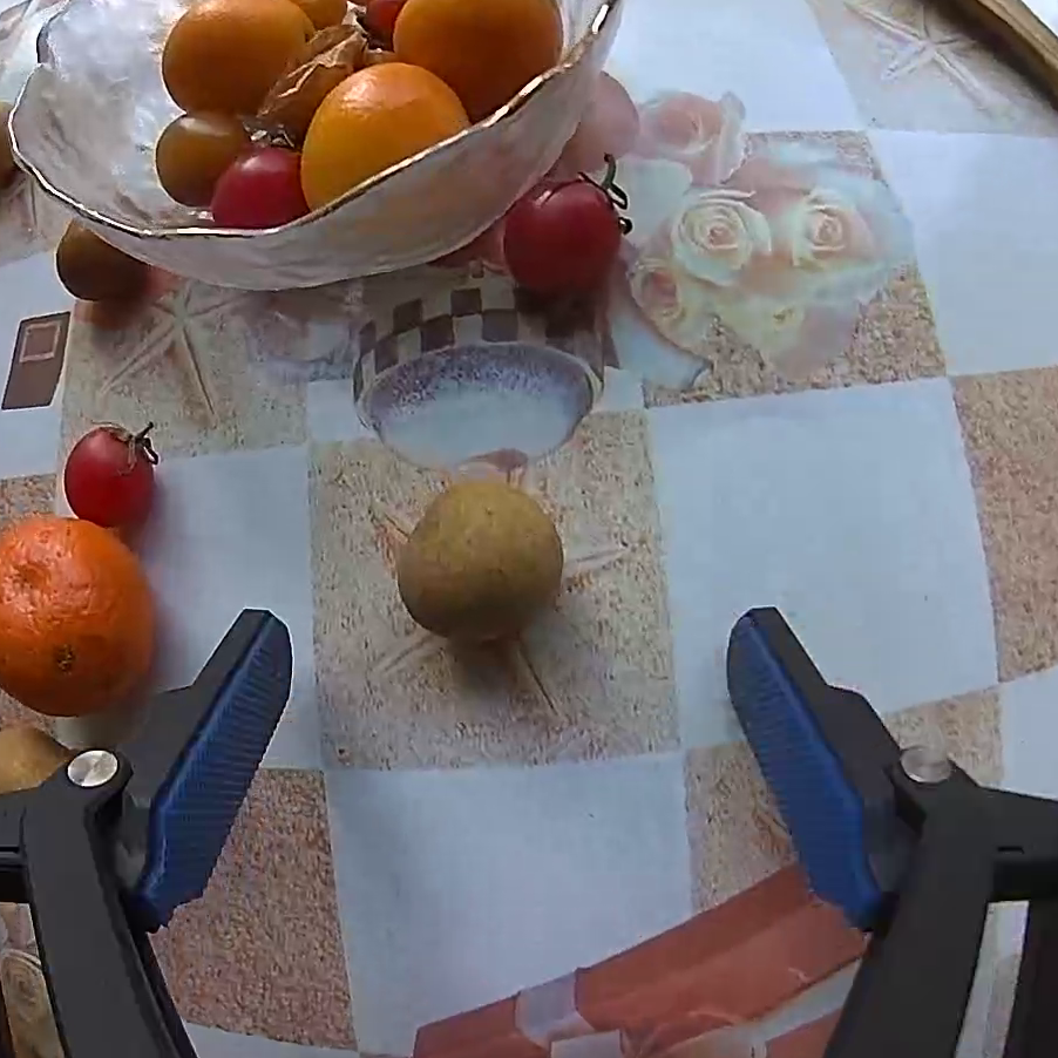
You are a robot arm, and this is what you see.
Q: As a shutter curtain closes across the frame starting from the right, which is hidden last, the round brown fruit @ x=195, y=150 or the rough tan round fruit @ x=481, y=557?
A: the round brown fruit
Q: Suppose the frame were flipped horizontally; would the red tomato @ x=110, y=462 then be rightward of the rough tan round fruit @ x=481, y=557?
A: yes
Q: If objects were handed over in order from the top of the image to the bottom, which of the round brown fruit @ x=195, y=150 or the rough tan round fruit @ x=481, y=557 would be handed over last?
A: the rough tan round fruit
